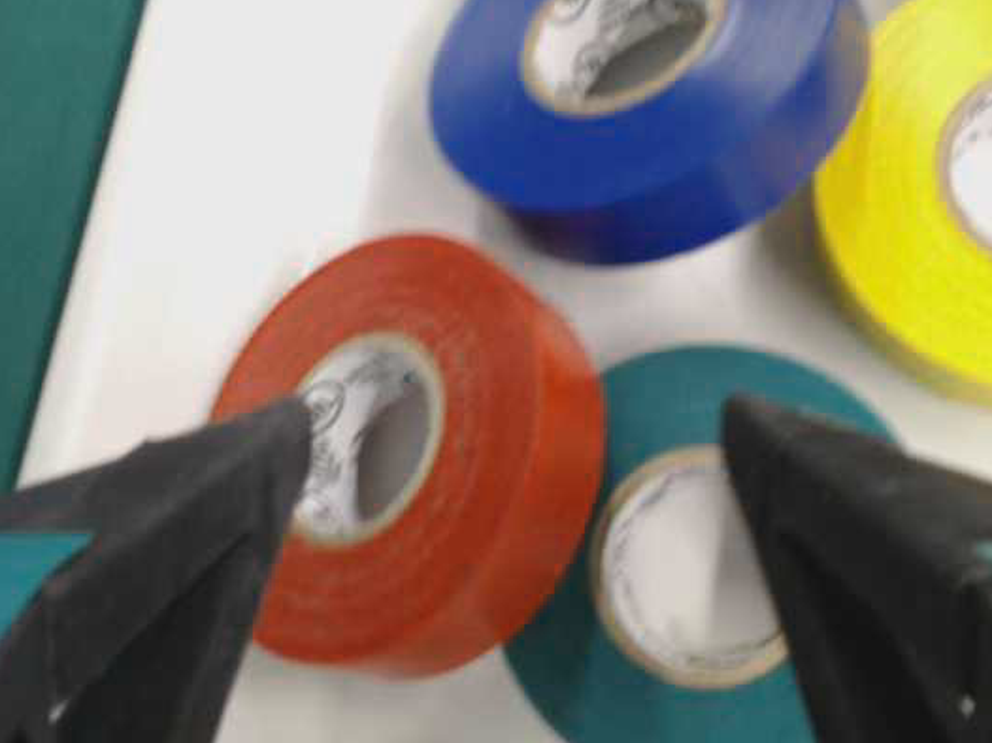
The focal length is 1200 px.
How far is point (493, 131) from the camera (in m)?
0.205
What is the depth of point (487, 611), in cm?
17.8
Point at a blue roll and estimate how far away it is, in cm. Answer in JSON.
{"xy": [647, 170], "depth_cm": 18.3}
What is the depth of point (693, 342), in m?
0.210
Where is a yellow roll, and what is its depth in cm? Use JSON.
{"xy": [987, 321], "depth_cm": 17.9}
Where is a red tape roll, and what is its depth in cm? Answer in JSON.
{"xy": [412, 589], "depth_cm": 17.8}
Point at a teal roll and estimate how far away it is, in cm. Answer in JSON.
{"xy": [642, 726], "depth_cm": 18.2}
